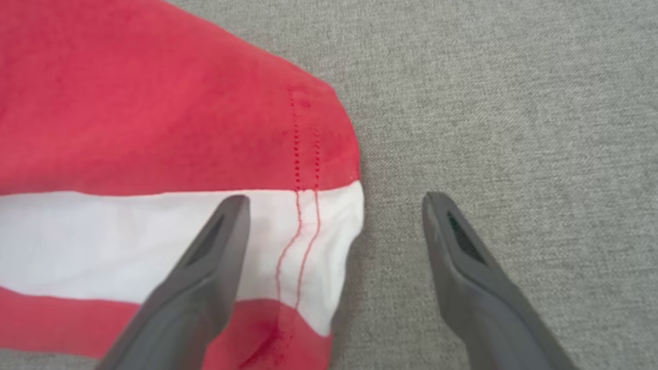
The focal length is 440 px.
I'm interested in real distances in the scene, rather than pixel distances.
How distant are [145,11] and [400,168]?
0.091m

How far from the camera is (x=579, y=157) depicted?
12.3cm

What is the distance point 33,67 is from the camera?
131 mm

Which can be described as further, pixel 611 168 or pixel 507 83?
pixel 507 83

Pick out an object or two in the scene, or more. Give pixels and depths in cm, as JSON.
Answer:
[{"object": "garment", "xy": [5, 100], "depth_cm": 13.1}]

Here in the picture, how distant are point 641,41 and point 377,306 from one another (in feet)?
0.406

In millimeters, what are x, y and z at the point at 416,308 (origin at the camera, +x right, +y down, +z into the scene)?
(24, 33, 114)

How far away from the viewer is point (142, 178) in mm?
127

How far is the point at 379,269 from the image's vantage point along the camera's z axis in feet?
0.396

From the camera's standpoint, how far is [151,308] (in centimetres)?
7.7

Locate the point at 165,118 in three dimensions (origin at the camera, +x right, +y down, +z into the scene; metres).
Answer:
(-0.046, -0.019, 0.124)

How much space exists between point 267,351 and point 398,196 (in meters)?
0.058

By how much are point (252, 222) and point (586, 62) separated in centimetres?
11.9

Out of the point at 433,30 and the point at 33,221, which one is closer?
the point at 33,221

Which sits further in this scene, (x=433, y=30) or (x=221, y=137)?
(x=433, y=30)

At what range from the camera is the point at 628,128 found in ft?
0.406

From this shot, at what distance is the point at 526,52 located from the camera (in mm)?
145

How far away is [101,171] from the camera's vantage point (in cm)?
12.6
